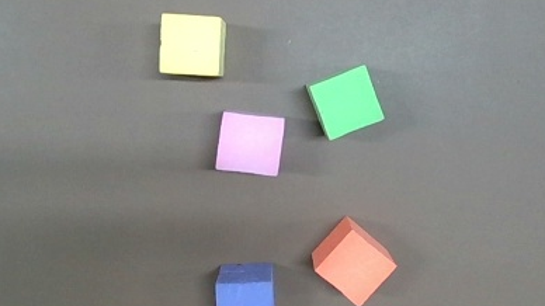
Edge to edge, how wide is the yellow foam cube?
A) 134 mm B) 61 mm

B

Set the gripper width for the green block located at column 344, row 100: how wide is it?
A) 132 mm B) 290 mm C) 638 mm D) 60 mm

D

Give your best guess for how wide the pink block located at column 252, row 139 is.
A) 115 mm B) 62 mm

B

